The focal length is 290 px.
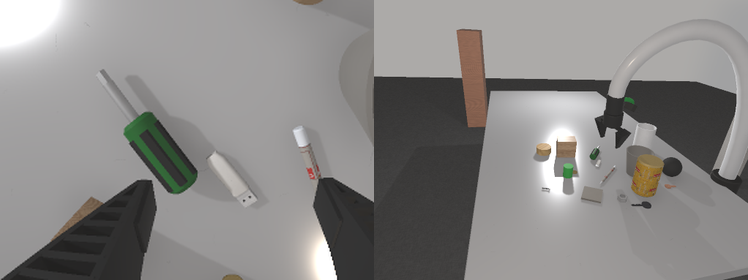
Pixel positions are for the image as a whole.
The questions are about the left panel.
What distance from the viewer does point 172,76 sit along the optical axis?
20.0 cm

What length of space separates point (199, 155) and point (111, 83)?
0.267 feet

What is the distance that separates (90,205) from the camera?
236 millimetres

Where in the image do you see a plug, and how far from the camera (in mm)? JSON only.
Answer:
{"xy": [231, 179], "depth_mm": 207}

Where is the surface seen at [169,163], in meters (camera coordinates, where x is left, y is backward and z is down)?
(0.011, -0.192, 0.015)

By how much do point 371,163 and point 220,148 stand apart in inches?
4.54

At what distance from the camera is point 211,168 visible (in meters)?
0.207

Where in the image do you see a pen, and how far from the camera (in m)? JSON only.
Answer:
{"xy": [308, 155], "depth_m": 0.188}

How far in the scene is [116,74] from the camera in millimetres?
208

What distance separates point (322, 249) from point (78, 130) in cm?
22.7

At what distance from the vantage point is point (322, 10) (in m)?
0.165

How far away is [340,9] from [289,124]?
0.087 metres

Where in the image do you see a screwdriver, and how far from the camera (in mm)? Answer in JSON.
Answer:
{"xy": [152, 143], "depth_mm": 190}

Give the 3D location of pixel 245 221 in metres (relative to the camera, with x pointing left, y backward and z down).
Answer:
(-0.046, -0.223, 0.065)

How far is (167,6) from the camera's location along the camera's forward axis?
7.31 inches

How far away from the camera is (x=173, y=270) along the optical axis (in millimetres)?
255

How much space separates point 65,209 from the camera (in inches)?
10.17
